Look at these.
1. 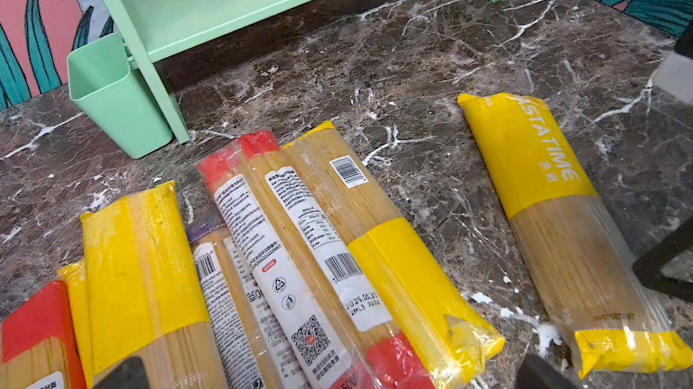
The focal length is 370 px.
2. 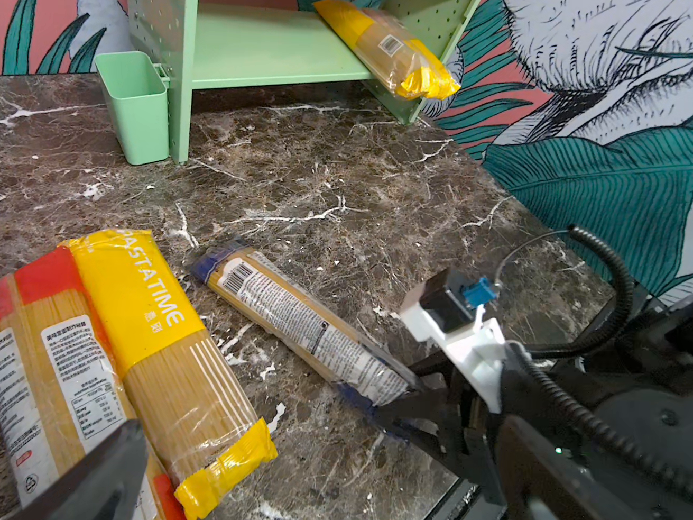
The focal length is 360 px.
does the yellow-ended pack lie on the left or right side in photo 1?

right

